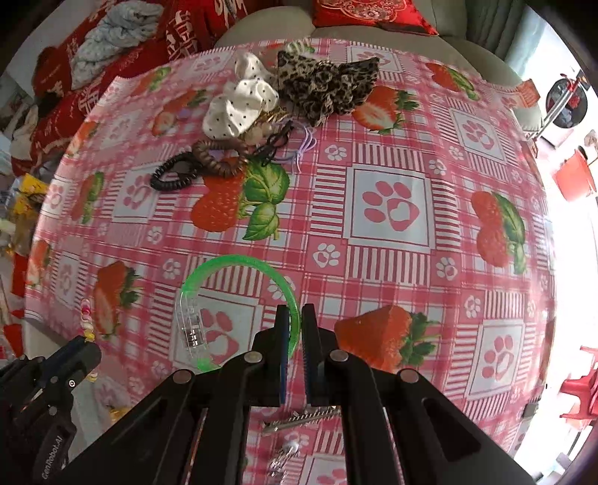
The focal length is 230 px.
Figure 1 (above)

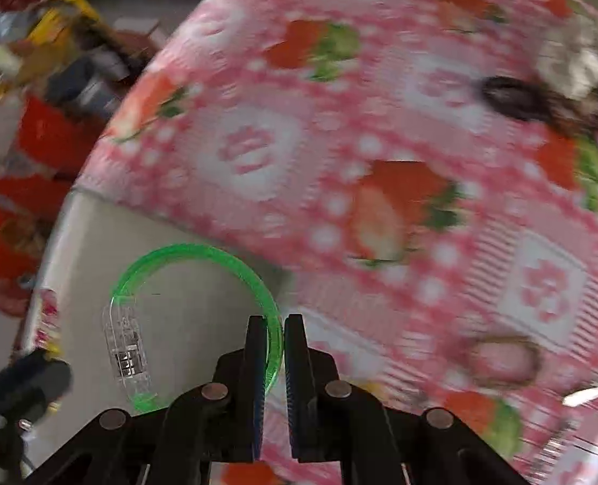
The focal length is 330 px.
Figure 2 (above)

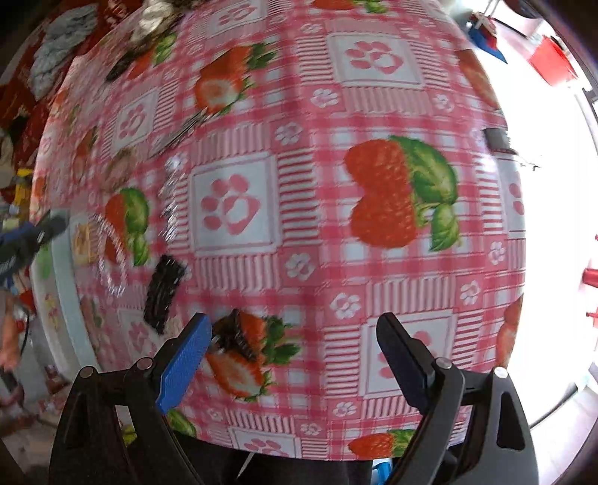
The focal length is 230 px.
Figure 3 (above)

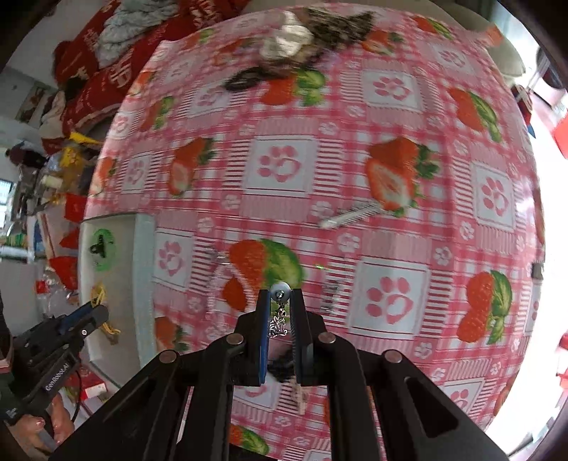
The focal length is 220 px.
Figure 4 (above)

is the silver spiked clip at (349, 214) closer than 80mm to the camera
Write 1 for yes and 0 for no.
0
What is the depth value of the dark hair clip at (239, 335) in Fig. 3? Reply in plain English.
Looks like 167mm.
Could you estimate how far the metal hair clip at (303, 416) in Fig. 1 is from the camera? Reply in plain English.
139mm.
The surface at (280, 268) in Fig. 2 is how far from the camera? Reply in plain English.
Its depth is about 216mm.
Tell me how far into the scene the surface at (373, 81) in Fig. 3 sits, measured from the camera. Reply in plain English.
135mm, roughly.
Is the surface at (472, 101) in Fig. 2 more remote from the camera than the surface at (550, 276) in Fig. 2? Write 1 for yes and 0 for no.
1
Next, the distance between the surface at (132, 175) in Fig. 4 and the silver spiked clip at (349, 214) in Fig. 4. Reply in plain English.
My estimate is 351mm.
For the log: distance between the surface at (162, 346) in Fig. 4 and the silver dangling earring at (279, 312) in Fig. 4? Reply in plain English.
roughly 235mm
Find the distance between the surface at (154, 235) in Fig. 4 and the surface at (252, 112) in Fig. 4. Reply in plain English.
211mm or so.
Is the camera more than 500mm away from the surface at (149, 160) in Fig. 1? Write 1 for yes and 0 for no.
0
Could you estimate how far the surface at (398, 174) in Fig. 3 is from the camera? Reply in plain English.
I'd estimate 139mm.
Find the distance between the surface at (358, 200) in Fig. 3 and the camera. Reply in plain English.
Estimated at 146mm.
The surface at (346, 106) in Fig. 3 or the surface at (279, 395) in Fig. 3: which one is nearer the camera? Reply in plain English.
The surface at (346, 106) in Fig. 3, it seems.
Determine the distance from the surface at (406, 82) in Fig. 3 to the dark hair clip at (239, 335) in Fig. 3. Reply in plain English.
roughly 245mm
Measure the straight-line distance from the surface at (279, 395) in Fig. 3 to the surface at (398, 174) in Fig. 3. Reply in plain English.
About 197mm.
